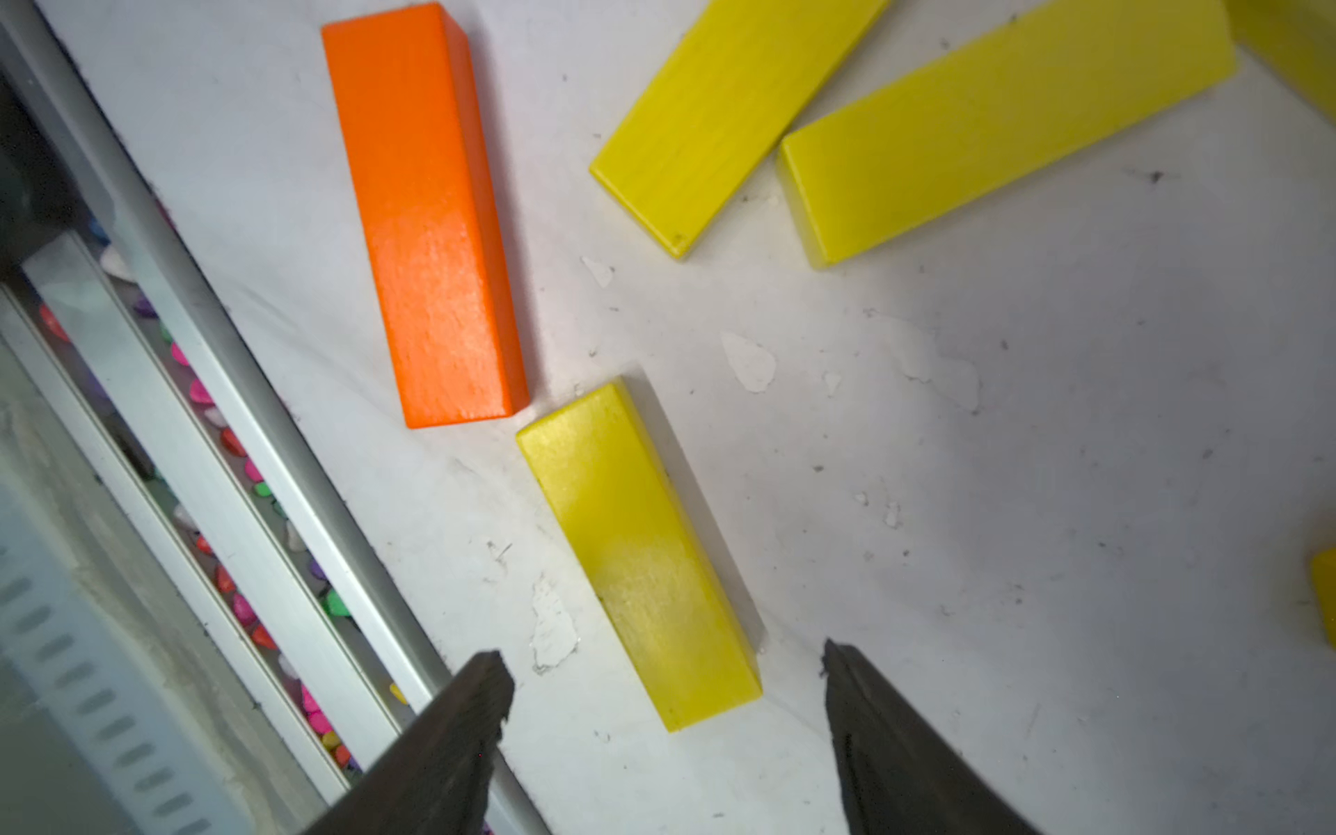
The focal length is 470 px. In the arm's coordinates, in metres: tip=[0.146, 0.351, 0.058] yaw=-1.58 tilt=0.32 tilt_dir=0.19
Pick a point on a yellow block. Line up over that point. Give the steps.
Yellow block: at (636, 550)
Spot straight below the gripper: (671, 595)
Gap right in the image ≈ -0.009 m
Gap up in the image ≈ 0.012 m
Image right, in the arm's axes = (cos(yaw), sin(yaw)) = (cos(-1.58), sin(-1.58)) = (-0.009, -1.000)
Image up, in the arm's axes = (-sin(yaw), cos(yaw)) = (1.000, -0.009)
Move = gap right * image right + gap up * image up = -0.009 * (-0.009, -1.000) + 0.012 * (1.000, -0.009) = (0.012, 0.009) m
Goal = tip + move = (0.146, 0.351) + (0.012, 0.009) = (0.158, 0.360) m
Length of the move = sqrt(0.012^2 + 0.009^2) = 0.015 m
Lined up before moving (within 0.02 m)? 0.015 < 0.02, so yes
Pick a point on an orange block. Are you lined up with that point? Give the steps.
Orange block: at (426, 216)
Spot straight below the gripper: (671, 595)
Gap right in the image ≈ -0.060 m
Gap up in the image ≈ 0.089 m
Image right, in the arm's axes = (cos(yaw), sin(yaw)) = (cos(-1.58), sin(-1.58)) = (-0.009, -1.000)
Image up, in the arm's axes = (-sin(yaw), cos(yaw)) = (1.000, -0.009)
Move = gap right * image right + gap up * image up = -0.060 * (-0.009, -1.000) + 0.089 * (1.000, -0.009) = (0.090, 0.059) m
Goal = tip + move = (0.146, 0.351) + (0.090, 0.059) = (0.236, 0.410) m
Length of the move = sqrt(0.090^2 + 0.059^2) = 0.108 m
Lined up (within 0.02 m)? 0.108 >= 0.02, so no
